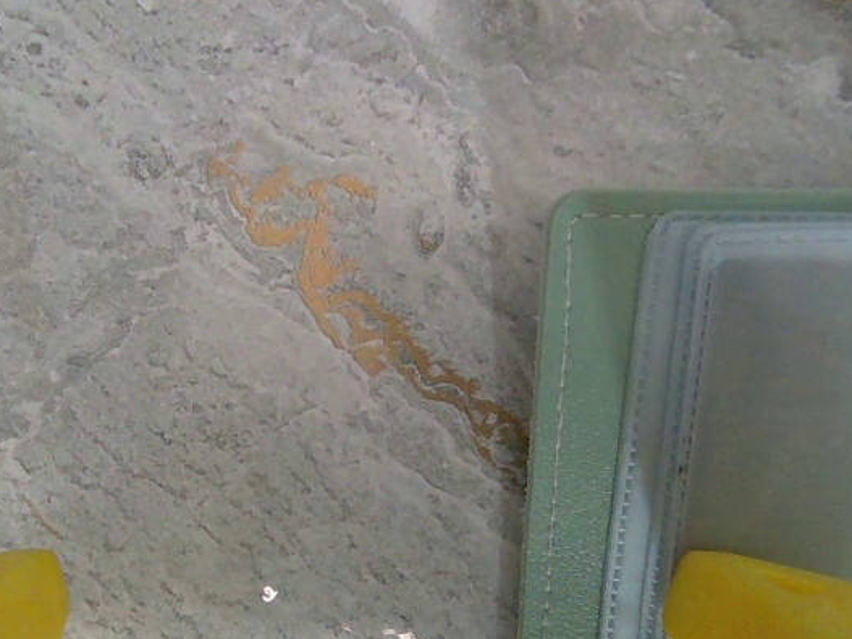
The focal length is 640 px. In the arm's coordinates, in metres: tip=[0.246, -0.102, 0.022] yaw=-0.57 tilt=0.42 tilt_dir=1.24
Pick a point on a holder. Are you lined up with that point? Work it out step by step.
Holder: at (573, 478)
Going straight down, the gripper lands at: (378, 559)
Offset right in the picture ≈ 0.030 m
Offset up in the picture ≈ 0.017 m
Picture right, in the arm's axes = (cos(yaw), sin(yaw)) = (cos(-0.57), sin(-0.57)) = (0.842, -0.540)
Picture up, in the arm's axes = (-sin(yaw), cos(yaw)) = (0.540, 0.842)
Move = offset right · picture right + offset up · picture up = 0.030 · (0.842, -0.540) + 0.017 · (0.540, 0.842) = (0.034, -0.002) m
Target = tip + move = (0.246, -0.102) + (0.034, -0.002) = (0.280, -0.104) m
Length of the move = √(0.034² + (-0.002)²) = 0.034 m
Lined up (within 0.02 m)? 0.034 ≥ 0.02, so no
